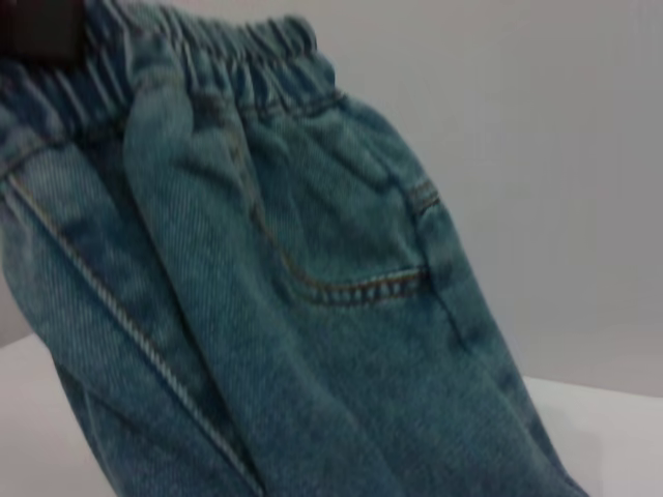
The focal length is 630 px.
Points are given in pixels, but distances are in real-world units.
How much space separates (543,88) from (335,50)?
13.8 cm

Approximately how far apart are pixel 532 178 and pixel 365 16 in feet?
0.46

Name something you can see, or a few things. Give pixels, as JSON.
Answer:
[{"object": "back pocket", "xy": [351, 280]}]

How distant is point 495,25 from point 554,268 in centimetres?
14.4

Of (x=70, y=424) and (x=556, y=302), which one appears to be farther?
(x=70, y=424)

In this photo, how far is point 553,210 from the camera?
0.36 meters

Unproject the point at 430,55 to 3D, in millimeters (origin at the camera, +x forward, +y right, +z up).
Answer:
(369, 54, 114)

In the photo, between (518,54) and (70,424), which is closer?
(518,54)

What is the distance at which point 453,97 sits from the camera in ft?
1.22

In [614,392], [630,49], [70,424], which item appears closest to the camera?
[630,49]

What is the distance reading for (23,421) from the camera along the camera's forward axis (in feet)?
1.65

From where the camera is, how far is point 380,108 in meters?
0.40

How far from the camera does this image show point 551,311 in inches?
15.26

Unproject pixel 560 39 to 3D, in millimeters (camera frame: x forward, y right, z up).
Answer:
(323, 113, 107)

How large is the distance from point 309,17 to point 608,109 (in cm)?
19.6

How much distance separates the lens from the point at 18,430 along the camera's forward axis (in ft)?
1.61

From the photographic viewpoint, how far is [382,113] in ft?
1.33

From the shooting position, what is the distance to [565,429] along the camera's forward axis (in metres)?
0.36
